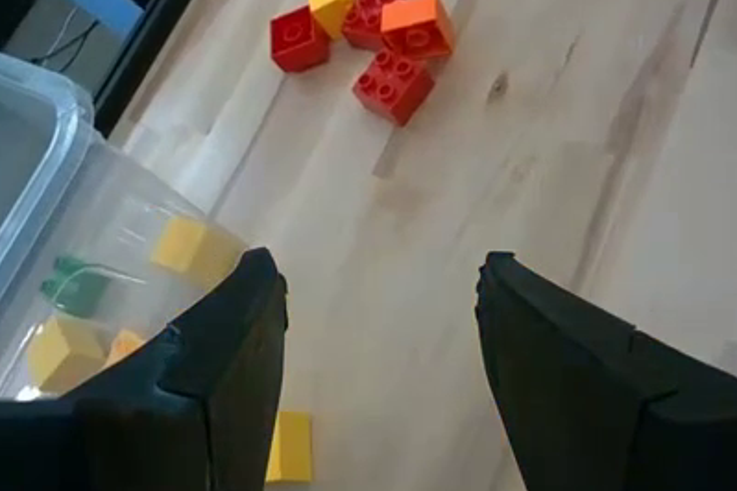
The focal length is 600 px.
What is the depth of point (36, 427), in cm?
3.5
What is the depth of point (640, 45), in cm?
29.2
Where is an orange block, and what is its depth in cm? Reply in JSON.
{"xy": [416, 21], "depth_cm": 32.4}
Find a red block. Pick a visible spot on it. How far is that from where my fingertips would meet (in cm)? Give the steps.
Where the fingertips would meet: pixel (384, 278), depth ~ 11.0 cm
Red block: pixel (394, 83), depth ~ 32.9 cm
Ahead = object depth - fingertip depth = 32.9 - 11.0 = 21.9 cm
Right of the fingertips ~ 2.6 cm
Down from the fingertips ~ -6.8 cm
Distance = sqrt(ahead**2 + right**2 + down**2) = sqrt(21.9**2 + 2.6**2 + (-6.8)**2) = 23.1 cm
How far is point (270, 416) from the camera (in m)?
0.090
